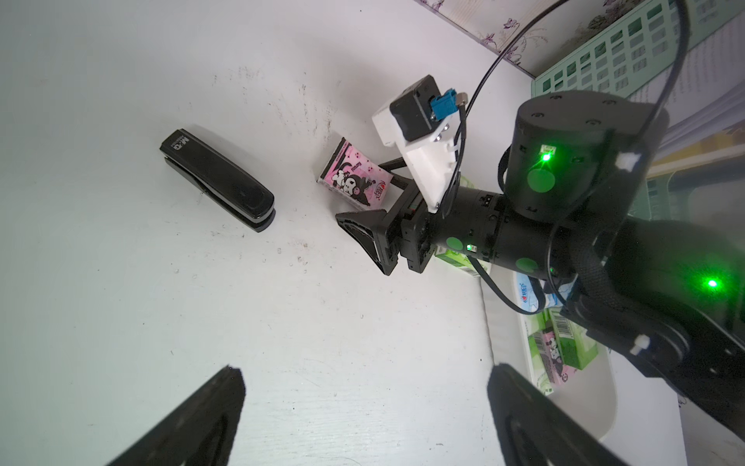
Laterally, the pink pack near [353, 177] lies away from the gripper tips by 0.7 in left.
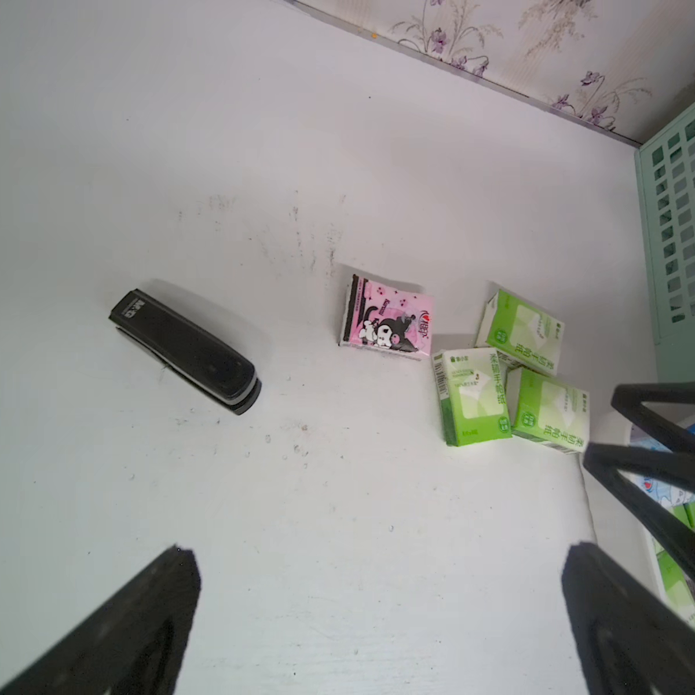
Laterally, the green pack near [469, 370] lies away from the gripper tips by 2.8 in right.
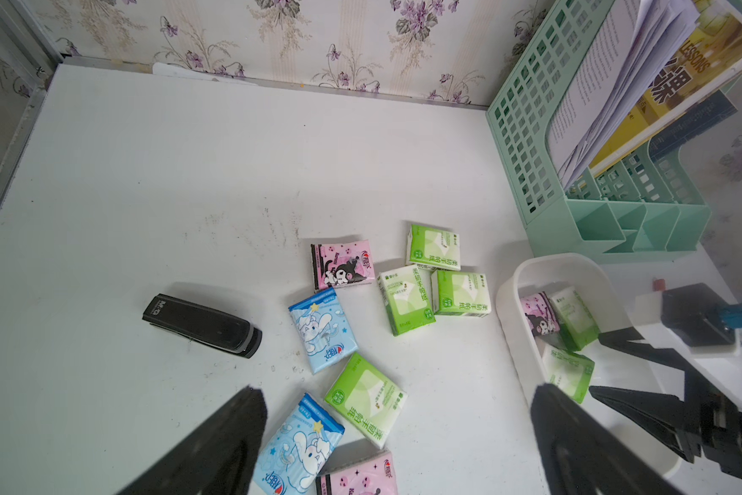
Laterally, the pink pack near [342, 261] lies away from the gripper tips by 2.8 in left.
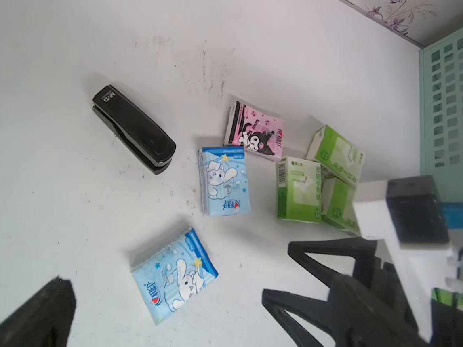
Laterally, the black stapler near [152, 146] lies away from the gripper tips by 2.0 in left.
